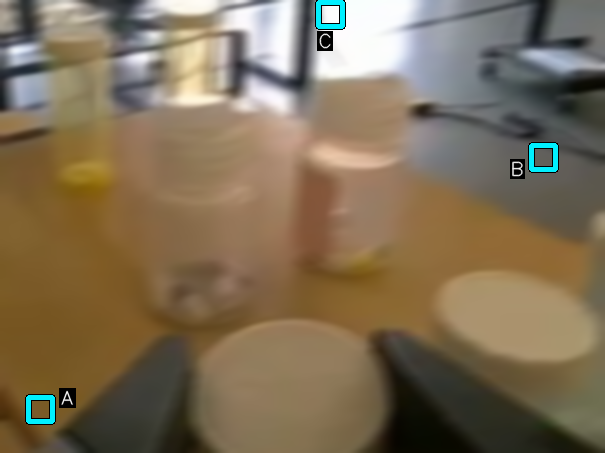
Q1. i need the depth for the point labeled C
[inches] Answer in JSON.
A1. {"value_in": 167.5}

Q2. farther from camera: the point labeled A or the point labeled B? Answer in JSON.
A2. {"value": "point labeled B"}

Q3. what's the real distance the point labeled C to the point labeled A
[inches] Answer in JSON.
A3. {"value_in": 167.4}

